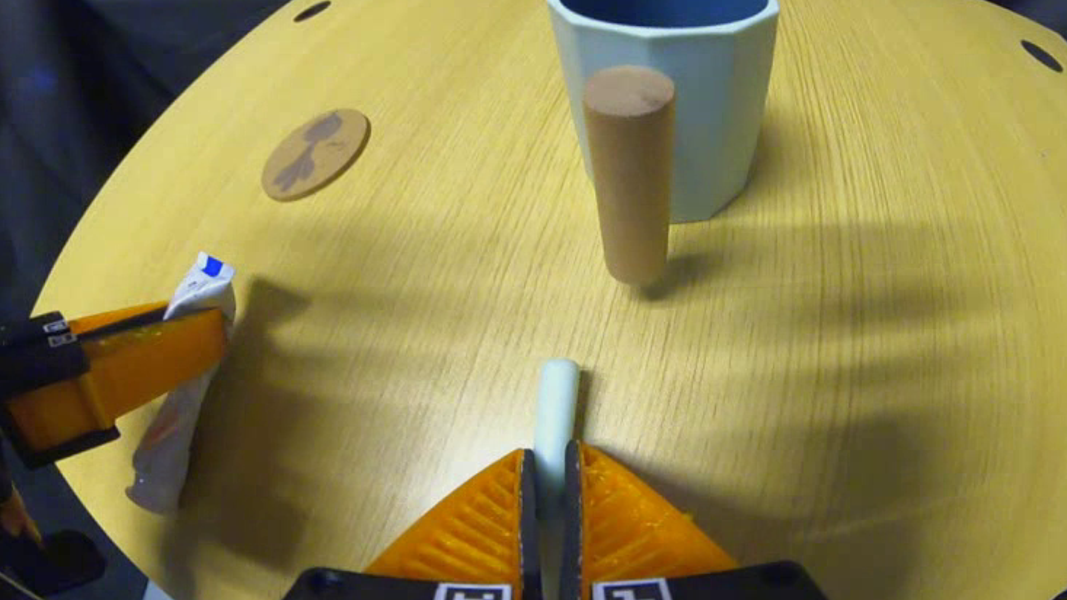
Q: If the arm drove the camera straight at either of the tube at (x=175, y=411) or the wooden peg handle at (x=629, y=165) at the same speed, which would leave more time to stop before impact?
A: the tube
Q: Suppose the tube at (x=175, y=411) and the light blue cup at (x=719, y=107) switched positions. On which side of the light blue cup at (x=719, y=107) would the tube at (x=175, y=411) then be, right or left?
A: right
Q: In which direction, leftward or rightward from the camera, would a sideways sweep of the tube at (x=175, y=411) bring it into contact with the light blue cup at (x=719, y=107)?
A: rightward
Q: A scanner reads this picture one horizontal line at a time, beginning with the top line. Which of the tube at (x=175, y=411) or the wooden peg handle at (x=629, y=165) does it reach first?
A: the wooden peg handle
